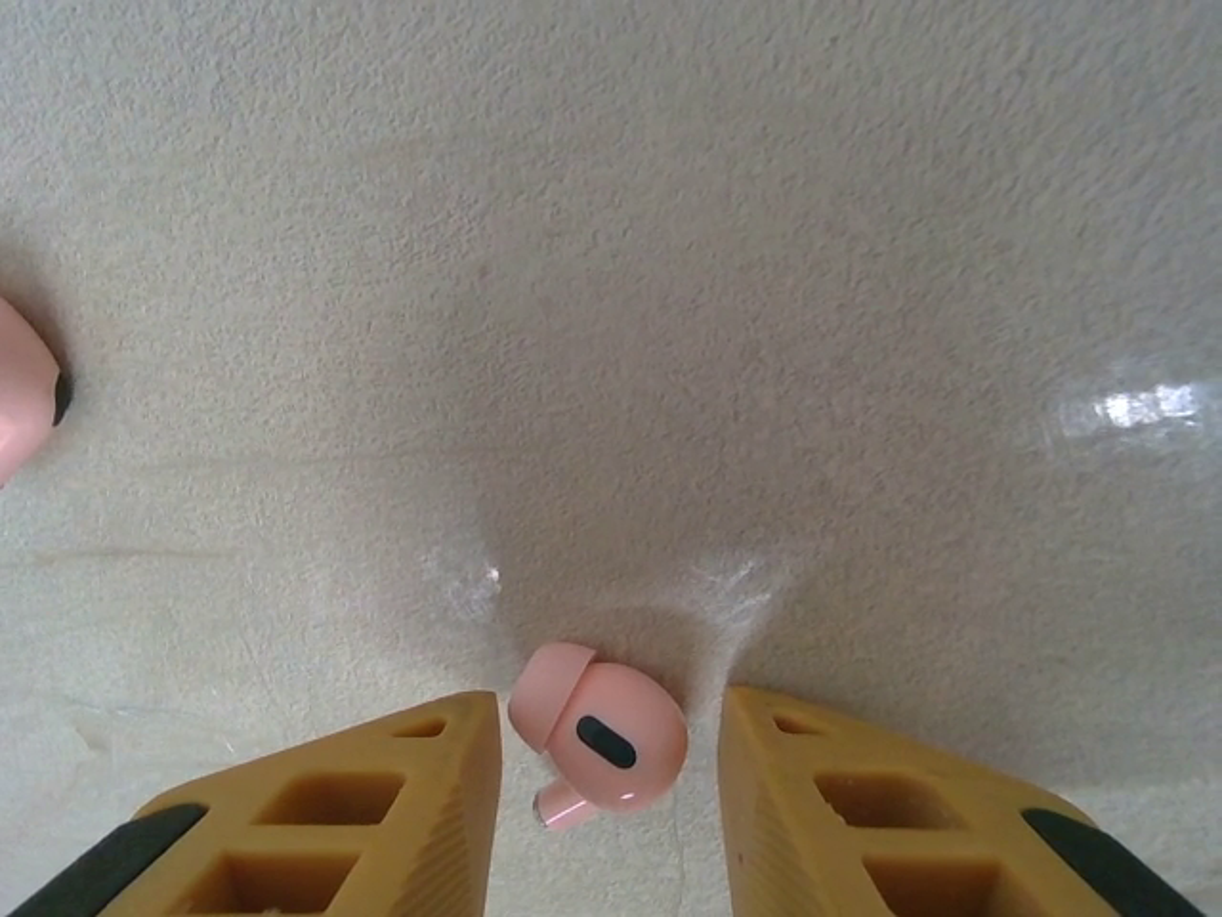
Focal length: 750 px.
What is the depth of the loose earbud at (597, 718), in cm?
8.2
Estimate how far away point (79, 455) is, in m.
0.101
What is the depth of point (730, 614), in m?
0.085
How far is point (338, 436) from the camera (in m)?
0.088
